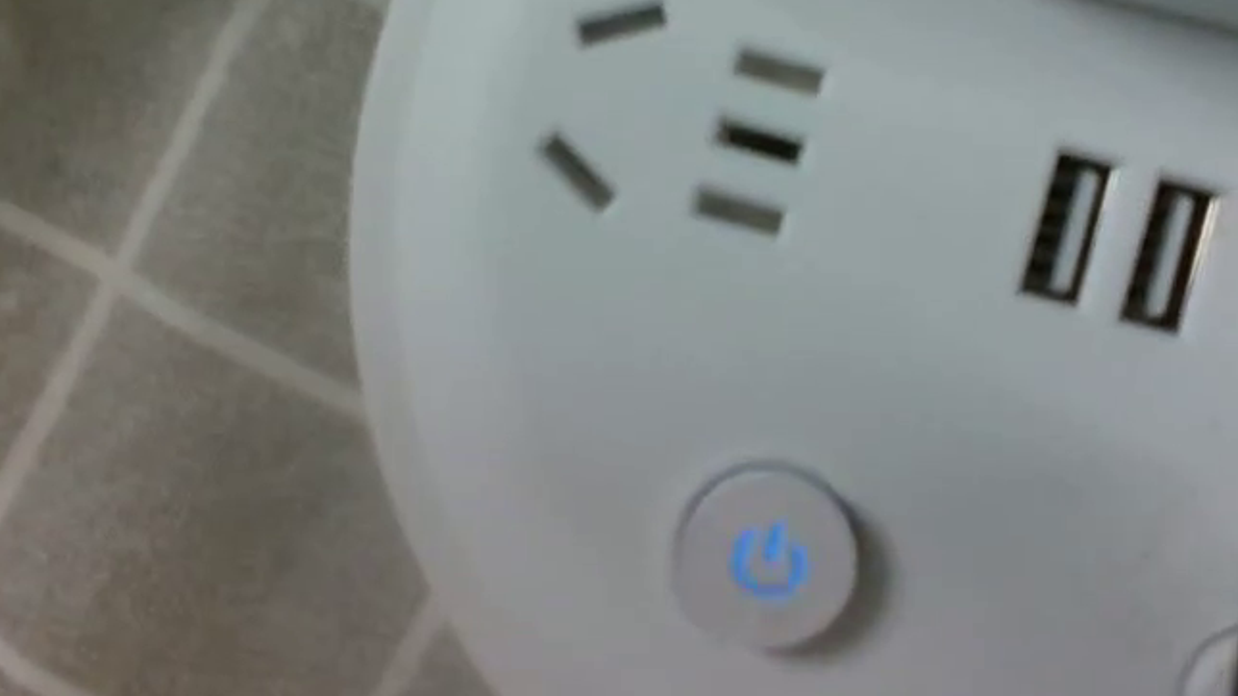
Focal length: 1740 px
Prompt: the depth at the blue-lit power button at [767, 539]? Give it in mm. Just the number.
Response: 152

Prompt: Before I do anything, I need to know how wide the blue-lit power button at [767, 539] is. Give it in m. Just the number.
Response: 0.016

